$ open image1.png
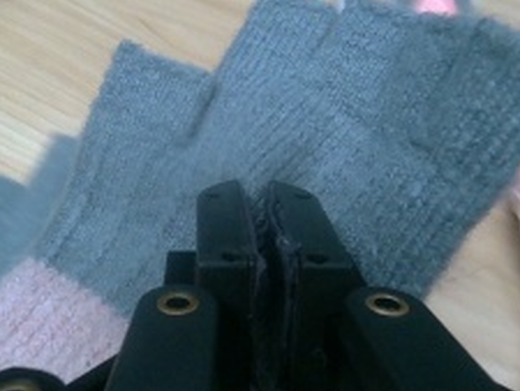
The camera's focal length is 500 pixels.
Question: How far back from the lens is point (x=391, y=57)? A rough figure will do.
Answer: 12cm

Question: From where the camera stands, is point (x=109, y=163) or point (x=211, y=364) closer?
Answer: Point (x=211, y=364)

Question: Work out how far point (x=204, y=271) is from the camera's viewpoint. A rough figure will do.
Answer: 8cm

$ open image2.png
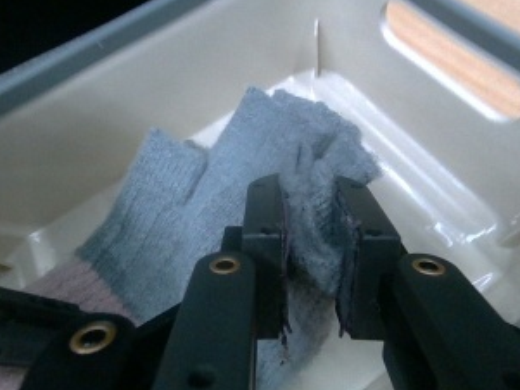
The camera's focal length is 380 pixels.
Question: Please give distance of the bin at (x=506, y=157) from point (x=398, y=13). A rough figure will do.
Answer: 9cm

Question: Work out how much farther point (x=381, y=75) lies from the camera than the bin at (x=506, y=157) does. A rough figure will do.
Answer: 5cm

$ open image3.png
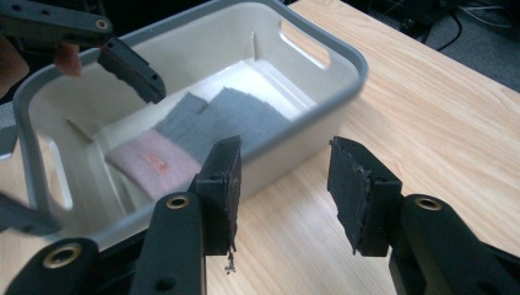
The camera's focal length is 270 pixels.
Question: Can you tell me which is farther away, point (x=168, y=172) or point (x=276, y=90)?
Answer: Point (x=276, y=90)

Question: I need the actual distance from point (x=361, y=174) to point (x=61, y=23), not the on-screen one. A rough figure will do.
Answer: 16cm

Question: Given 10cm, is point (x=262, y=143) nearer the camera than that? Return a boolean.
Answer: False

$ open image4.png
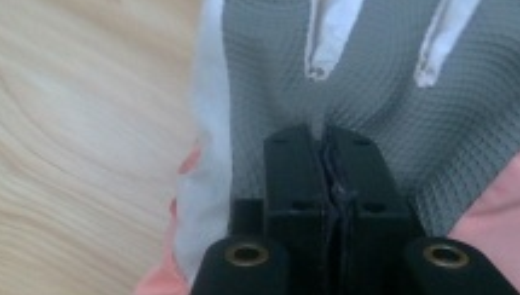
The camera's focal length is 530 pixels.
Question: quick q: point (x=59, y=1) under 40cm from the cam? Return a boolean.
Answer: True

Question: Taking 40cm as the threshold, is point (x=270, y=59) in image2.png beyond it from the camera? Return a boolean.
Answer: False

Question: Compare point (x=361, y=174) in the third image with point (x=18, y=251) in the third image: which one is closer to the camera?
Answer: Point (x=361, y=174) in the third image

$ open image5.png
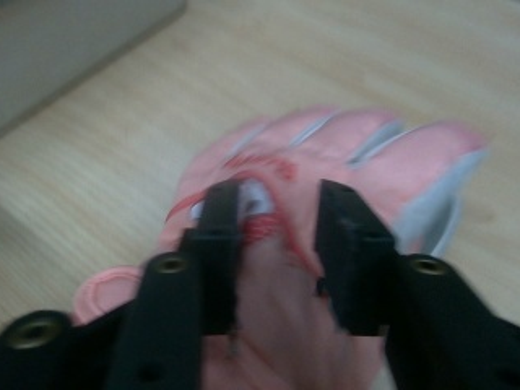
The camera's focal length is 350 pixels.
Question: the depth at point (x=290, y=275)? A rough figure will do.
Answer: 12cm

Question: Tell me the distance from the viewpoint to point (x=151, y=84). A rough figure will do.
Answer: 25cm

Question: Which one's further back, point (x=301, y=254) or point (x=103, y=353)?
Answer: Point (x=301, y=254)

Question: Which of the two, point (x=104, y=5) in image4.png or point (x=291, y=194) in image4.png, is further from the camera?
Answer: Point (x=104, y=5) in image4.png

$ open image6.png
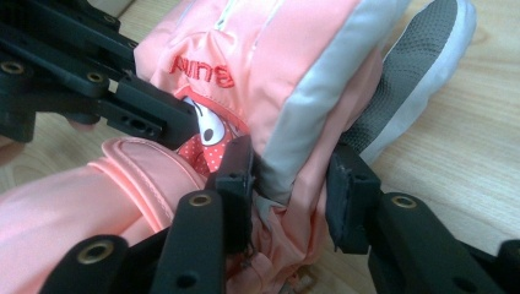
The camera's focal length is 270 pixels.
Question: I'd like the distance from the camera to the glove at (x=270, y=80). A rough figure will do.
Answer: 7cm

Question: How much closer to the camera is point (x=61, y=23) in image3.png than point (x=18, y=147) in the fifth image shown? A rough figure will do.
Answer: 8cm

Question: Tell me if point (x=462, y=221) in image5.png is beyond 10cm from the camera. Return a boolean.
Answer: True

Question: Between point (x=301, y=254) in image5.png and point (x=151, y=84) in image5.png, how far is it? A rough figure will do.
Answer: 19cm

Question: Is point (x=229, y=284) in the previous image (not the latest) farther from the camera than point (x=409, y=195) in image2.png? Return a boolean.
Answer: False

